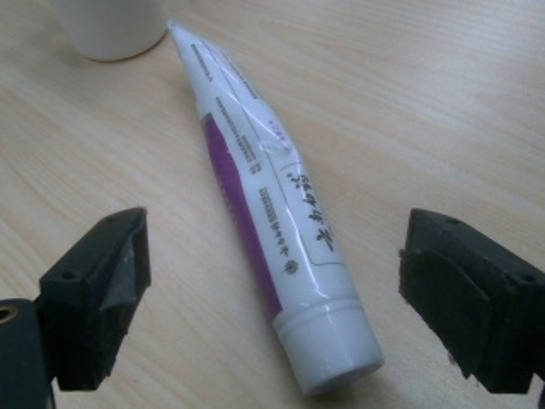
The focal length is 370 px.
Between the spot at column 375, row 53 and the spot at column 499, row 190, what's the distance (millimeters)?
=> 110 millimetres
Range to the spot at column 499, row 190 (millimeters)?
=> 170 millimetres
Compute the depth of the spot at column 540, row 19 in camera coordinates. Measure in millimeters.
=> 240 millimetres
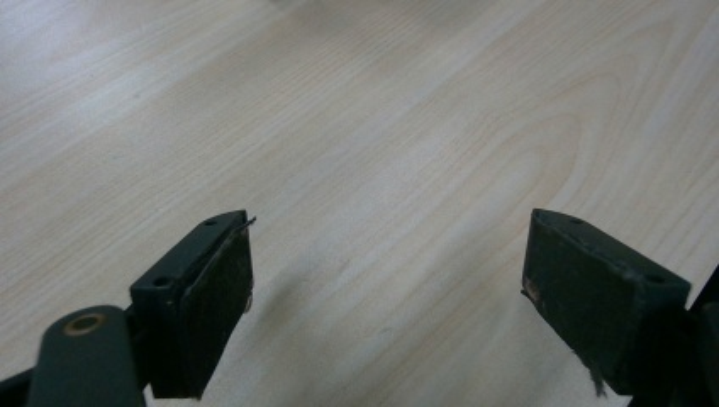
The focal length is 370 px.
Between the spot at column 212, row 304 and the spot at column 587, row 139, what's the distance (millimeters)?
=> 138 millimetres
Range to the spot at column 158, row 33 (millimeters)?
=> 170 millimetres
Compute the depth of the spot at column 431, row 256 in camera coordinates. Measure in millimeters.
=> 118 millimetres
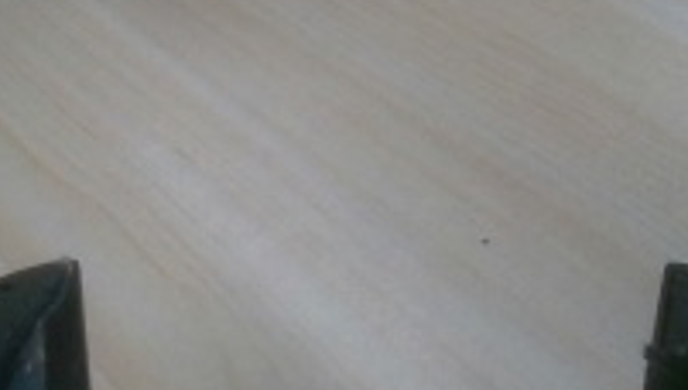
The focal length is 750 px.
Between the spot at column 340, row 381 and the spot at column 446, row 159, what's the distance (millimeters)?
=> 54 millimetres
Range to the spot at column 104, row 176 (millimeters)?
=> 163 millimetres
Compute the depth of the spot at column 494, row 152 in camera coordinates. Measure in millimeters.
=> 162 millimetres
